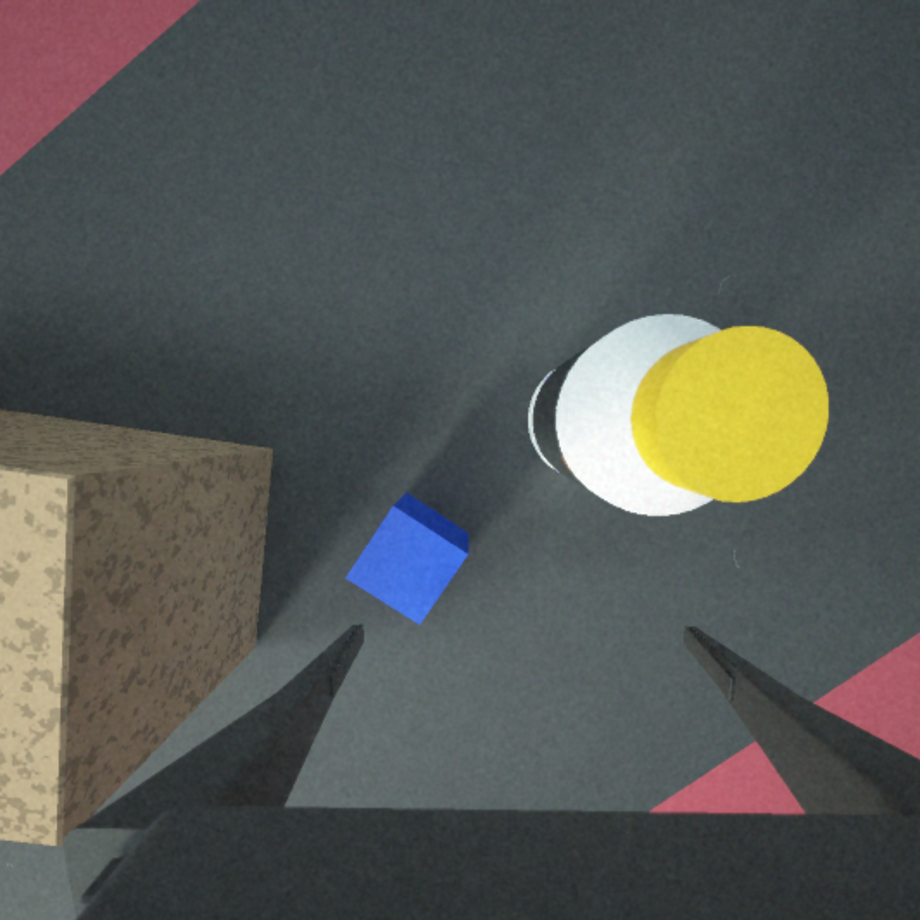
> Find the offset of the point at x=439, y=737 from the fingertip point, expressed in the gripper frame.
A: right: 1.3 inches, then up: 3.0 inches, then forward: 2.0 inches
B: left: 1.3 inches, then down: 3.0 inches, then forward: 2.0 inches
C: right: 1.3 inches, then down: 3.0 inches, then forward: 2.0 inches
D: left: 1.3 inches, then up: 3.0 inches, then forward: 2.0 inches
B
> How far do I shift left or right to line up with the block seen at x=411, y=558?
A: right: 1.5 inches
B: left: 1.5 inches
B
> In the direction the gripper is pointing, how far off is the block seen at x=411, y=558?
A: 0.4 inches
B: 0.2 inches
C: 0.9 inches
C
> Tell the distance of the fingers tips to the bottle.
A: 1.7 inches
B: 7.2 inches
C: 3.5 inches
C
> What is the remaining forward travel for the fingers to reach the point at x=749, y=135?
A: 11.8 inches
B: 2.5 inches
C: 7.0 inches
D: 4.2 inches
B
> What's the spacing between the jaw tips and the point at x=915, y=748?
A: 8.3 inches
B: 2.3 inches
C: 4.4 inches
A
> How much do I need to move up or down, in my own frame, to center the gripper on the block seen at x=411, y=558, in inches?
Up: 0.6 inches.
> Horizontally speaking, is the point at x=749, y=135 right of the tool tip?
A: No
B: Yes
B
